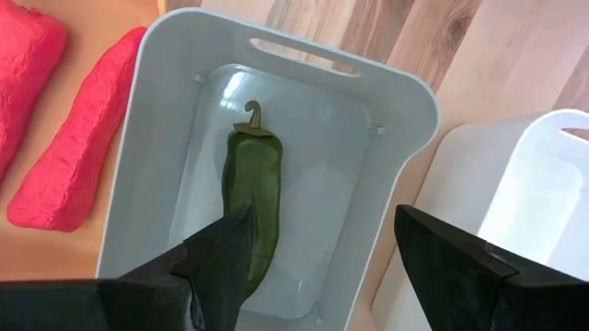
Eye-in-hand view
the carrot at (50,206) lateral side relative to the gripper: Left
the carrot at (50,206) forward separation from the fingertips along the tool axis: 6.4 centimeters
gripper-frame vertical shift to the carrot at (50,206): 2.8 centimeters down
